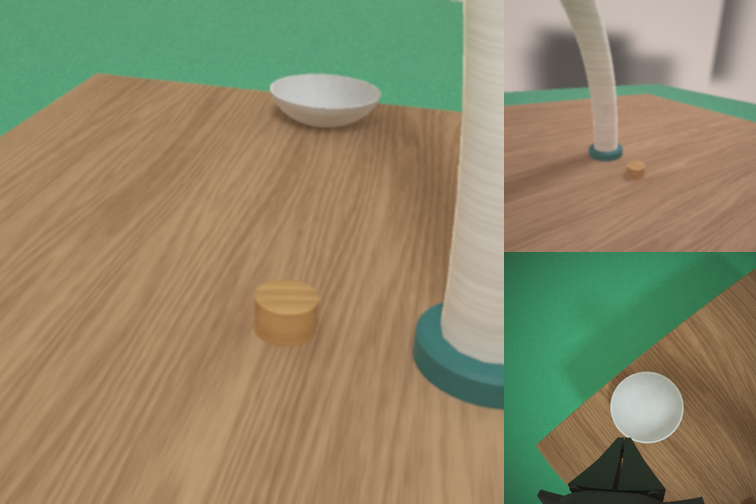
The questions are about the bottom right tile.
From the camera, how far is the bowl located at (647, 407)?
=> Approximately 27.7cm.
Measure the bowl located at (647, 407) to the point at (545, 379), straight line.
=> Looks like 97.9cm.
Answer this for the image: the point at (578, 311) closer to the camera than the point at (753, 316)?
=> no
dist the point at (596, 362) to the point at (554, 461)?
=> That's roughly 68.3cm.
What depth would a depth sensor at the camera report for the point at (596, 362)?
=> Roughly 93.5cm.
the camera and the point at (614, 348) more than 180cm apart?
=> no
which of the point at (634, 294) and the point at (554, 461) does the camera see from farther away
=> That's the point at (634, 294).
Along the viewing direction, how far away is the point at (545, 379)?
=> 101.2cm.
